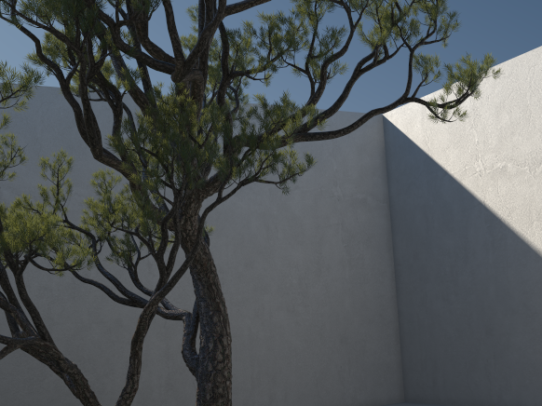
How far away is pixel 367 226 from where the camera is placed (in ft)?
25.2

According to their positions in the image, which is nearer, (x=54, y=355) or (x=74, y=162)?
(x=54, y=355)

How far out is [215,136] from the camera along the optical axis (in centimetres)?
405

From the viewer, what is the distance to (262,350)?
698 centimetres

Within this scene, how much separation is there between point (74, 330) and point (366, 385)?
8.78ft

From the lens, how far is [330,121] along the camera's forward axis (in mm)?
7663

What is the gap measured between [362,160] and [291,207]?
91 centimetres

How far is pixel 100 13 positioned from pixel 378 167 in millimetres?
5216

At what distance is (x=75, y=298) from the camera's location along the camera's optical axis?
635 centimetres

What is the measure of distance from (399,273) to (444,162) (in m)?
1.19

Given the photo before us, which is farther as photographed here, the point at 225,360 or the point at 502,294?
the point at 502,294

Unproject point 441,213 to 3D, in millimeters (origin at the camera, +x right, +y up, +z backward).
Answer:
(1493, -89, -7130)

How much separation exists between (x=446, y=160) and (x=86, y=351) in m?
3.37

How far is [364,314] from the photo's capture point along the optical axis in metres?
7.51

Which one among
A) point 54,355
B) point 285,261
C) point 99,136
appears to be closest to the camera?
point 54,355

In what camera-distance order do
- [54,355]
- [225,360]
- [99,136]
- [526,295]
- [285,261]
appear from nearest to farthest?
[54,355], [99,136], [225,360], [526,295], [285,261]

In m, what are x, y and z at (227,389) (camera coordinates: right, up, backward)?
(-0.19, -0.81, -3.55)

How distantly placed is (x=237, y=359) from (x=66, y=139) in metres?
2.21

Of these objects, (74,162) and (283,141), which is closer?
(283,141)

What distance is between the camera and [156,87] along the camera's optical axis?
3222mm

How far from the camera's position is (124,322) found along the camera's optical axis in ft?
21.3

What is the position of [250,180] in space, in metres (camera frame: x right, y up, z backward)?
(-0.07, 0.08, -3.04)

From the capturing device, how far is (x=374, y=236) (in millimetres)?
7694
